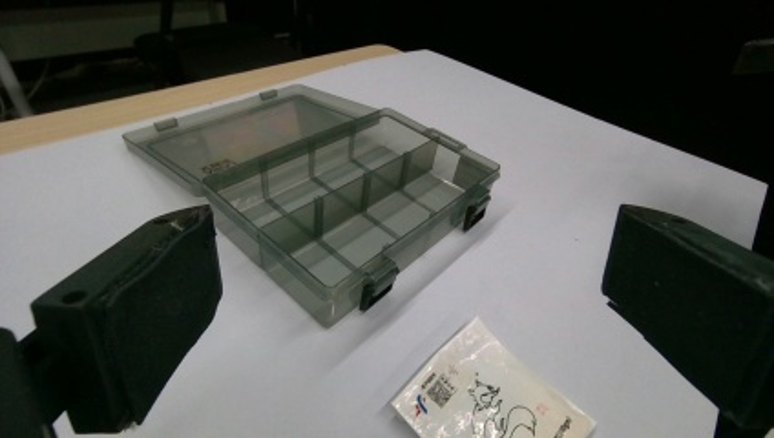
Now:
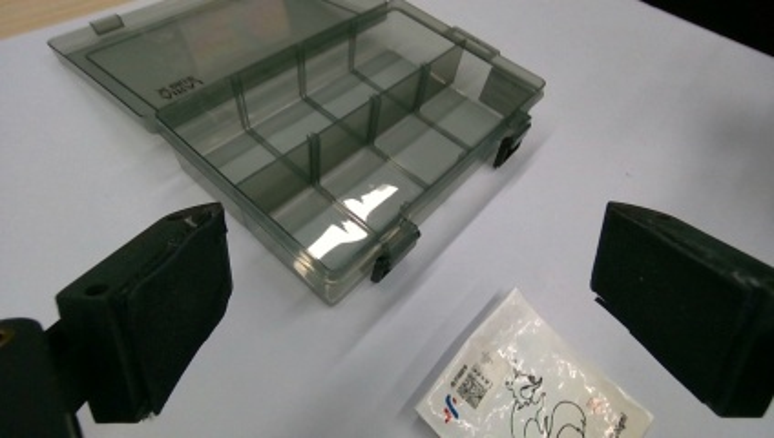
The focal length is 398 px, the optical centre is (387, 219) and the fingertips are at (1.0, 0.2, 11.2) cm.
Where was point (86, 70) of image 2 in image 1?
[150, 153]
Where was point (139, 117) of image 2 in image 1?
[188, 184]
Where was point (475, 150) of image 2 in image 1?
[441, 212]
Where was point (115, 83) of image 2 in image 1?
[169, 163]
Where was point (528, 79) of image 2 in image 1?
[487, 164]
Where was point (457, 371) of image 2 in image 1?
[427, 377]
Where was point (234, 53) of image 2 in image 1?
[260, 145]
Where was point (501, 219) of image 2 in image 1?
[467, 269]
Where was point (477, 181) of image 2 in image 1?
[449, 241]
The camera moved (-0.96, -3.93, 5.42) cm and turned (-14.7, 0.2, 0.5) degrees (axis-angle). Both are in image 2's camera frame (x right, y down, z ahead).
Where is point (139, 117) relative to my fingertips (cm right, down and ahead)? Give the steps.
Match in image 1: (188, 184)
Lens distortion: small
With the camera's turn undone = (188, 184) rotated by (14.7, -0.2, -0.5) degrees = (174, 78)
Disparity in y = 78 - 117 = -39 px
Pixels from centre = 78 - 219 = -141 px
Depth = (focal length * move down - pixels from centre * move ahead) / disparity = (398 * (-3.93) - (-141) * 5.42) / (-39) = (-1564.14 - (-764.22)) / (-39) = -799.92 / (-39) = 20.5 cm
Right of the camera = (x - centre x) * depth / focal length = (139 - 387) * 20.5 / 398 = -12.8 cm
Down from the camera = (y - centre y) * depth / focal length = (117 - 219) * 20.5 / 398 = -5.3 cm
Offset = (right, down, depth) - fingertips = (-12.8, -5.3, 20.5) - (1.0, 0.2, 11.2) = (-13.8, -5.5, 9.3) cm
Would closing now pinch that exact spot? no
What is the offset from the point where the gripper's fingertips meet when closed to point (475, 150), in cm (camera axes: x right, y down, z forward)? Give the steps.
Match in image 1: (441, 212)
Lens distortion: small
With the camera's turn undone = (441, 212) rotated by (14.7, -0.2, -0.5) degrees = (441, 107)
Disparity in y = 107 - 150 = -43 px
Pixels from centre = 107 - 219 = -112 px
Depth = (focal length * move down - pixels from centre * move ahead) / disparity = (398 * (-3.93) - (-112) * 5.42) / (-43) = (-1564.14 - (-607.04)) / (-43) = -957.1 / (-43) = 22.3 cm
Right of the camera = (x - centre x) * depth / focal length = (475 - 387) * 22.3 / 398 = 4.9 cm
Down from the camera = (y - centre y) * depth / focal length = (150 - 219) * 22.3 / 398 = -3.9 cm
Offset = (right, down, depth) - fingertips = (4.9, -3.9, 22.3) - (1.0, 0.2, 11.2) = (3.9, -4.1, 11.1) cm
Would closing now pinch that exact spot? no
